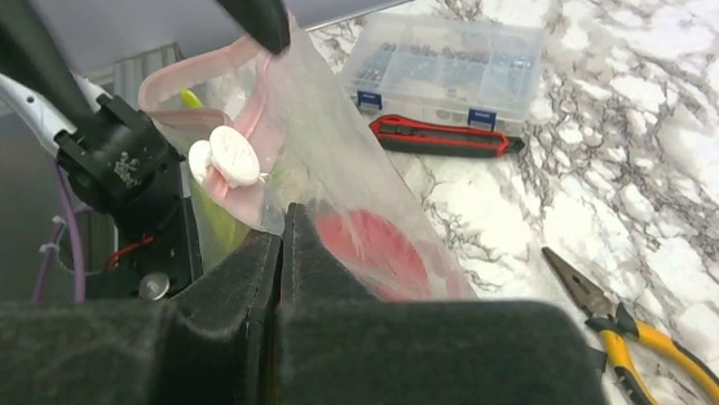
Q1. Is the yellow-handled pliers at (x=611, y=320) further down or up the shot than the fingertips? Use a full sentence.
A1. In the shot, the yellow-handled pliers at (x=611, y=320) appears further down.

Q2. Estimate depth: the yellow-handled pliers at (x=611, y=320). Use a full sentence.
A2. The scene depth at the yellow-handled pliers at (x=611, y=320) is 38.3 cm.

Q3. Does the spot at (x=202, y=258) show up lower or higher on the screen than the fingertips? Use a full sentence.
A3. In the image, the spot at (x=202, y=258) appears lower than the fingertips.

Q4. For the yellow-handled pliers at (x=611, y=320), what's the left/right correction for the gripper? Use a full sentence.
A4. Centering the tool tip on the yellow-handled pliers at (x=611, y=320) calls for a sideways translation of 23.7 cm right.

